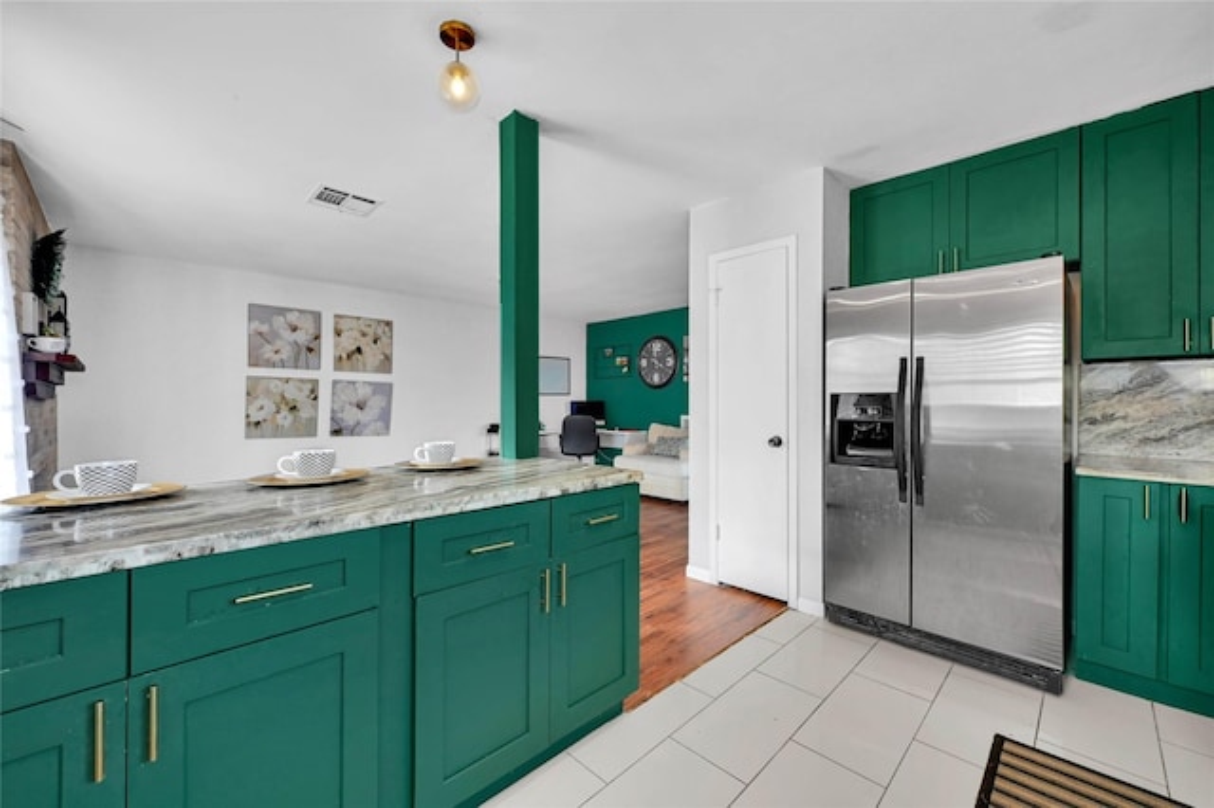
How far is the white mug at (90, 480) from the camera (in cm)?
124.1
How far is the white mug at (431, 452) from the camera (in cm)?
189.9
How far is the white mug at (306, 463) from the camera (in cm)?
154.6
